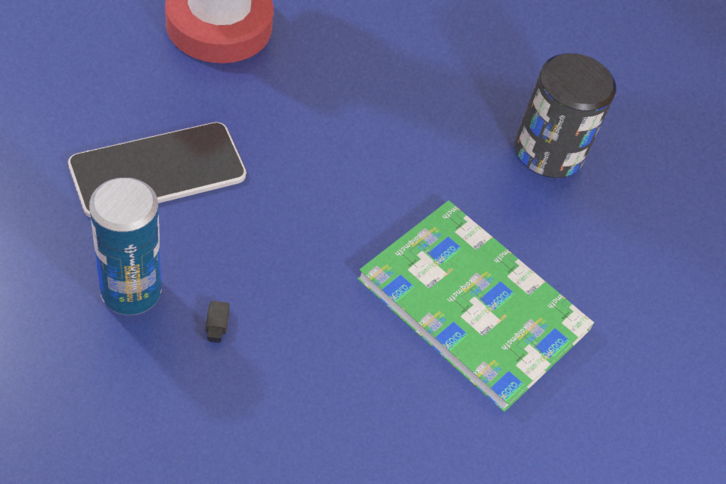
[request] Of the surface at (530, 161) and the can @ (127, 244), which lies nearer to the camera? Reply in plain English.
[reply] The can @ (127, 244), it seems.
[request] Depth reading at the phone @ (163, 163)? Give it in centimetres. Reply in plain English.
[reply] The depth is 103.8 cm.
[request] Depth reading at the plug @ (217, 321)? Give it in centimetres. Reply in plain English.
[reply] Estimated at 94.1 cm.
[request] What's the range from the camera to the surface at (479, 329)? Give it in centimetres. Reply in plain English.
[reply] 96.8 cm from the camera.
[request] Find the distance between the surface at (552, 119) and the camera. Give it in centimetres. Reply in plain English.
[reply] Looks like 103.6 cm.
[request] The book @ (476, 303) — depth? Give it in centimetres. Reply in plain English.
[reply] That's 98.4 cm.
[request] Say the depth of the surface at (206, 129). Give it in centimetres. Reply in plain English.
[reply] 106.9 cm from the camera.
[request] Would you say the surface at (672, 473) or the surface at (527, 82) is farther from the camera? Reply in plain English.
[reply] That would be the surface at (527, 82).
